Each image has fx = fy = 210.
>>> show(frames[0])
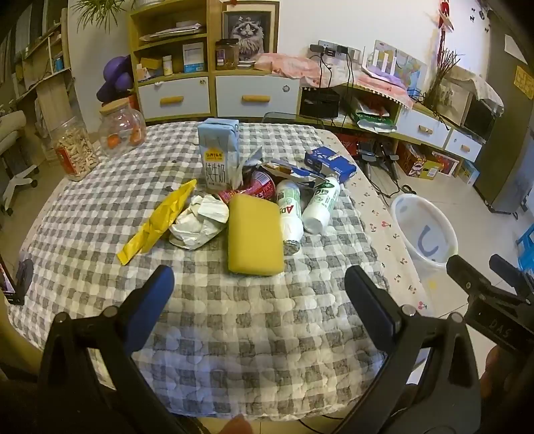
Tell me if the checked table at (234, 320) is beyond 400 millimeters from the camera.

no

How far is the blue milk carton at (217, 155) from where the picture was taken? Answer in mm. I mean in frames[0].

278

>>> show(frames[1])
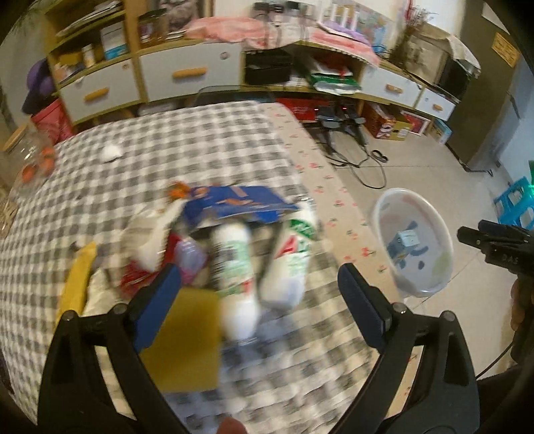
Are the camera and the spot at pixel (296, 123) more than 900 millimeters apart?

no

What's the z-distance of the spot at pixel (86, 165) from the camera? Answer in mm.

262

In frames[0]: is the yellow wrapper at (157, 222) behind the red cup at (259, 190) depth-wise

no

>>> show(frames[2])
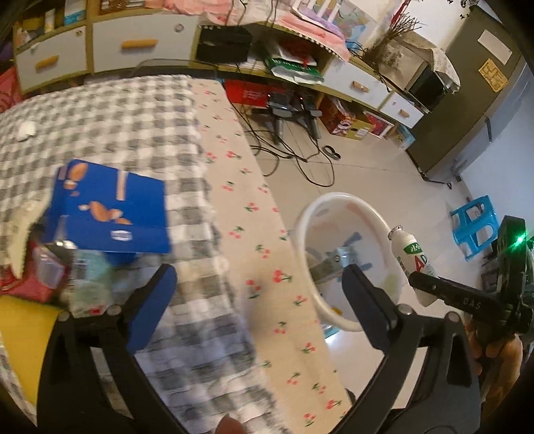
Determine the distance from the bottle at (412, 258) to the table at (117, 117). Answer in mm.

418

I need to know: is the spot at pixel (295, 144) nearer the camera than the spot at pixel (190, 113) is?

no

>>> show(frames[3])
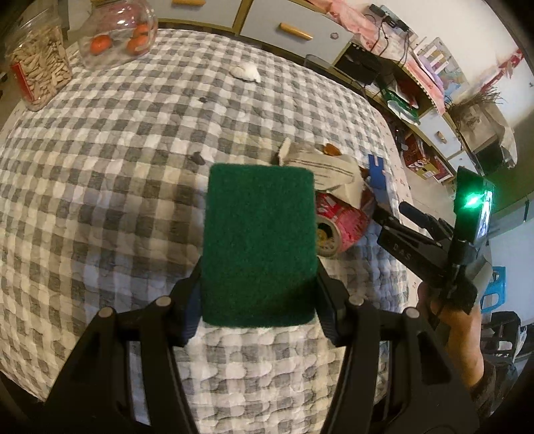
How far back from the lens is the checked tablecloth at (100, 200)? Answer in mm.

143

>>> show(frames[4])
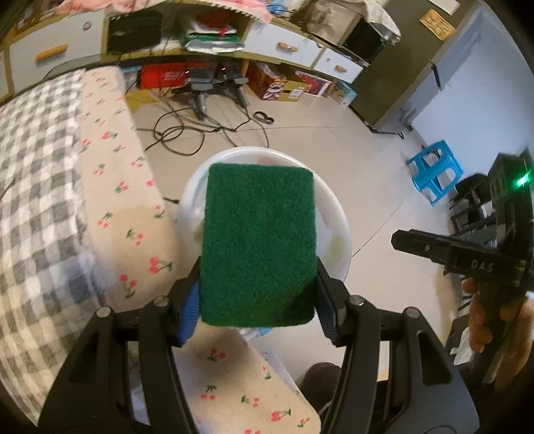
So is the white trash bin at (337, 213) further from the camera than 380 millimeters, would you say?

no

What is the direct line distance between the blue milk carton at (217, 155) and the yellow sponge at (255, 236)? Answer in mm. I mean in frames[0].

133

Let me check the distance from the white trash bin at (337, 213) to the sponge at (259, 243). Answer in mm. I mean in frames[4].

169

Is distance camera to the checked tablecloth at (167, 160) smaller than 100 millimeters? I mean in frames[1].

no

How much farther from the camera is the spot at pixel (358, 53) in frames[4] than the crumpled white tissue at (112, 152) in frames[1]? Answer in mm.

622

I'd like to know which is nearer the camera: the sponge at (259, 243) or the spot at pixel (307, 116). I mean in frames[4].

sponge at (259, 243)

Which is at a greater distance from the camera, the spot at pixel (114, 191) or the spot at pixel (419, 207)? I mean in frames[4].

spot at pixel (419, 207)

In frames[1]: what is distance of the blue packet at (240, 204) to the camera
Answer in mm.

191

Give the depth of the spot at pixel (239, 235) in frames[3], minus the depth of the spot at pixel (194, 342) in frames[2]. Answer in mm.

-30

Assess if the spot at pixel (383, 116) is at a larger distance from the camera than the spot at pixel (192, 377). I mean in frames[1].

yes

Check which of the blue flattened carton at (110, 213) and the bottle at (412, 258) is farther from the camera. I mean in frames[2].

bottle

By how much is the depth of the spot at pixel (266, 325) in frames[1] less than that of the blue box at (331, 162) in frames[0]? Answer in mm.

191

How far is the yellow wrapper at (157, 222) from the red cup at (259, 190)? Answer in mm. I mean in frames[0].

136

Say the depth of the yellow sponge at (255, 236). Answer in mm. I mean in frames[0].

212

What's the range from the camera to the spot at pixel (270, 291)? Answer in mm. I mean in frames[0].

219

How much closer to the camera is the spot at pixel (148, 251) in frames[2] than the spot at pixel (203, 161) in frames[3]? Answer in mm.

58

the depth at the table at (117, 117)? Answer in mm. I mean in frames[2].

206

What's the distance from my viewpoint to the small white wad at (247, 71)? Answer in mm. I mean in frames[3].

243

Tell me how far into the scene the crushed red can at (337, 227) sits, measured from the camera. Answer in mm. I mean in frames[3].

168

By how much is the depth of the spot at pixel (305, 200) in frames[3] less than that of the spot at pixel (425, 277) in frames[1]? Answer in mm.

162

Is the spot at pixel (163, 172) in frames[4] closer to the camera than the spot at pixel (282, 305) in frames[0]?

no

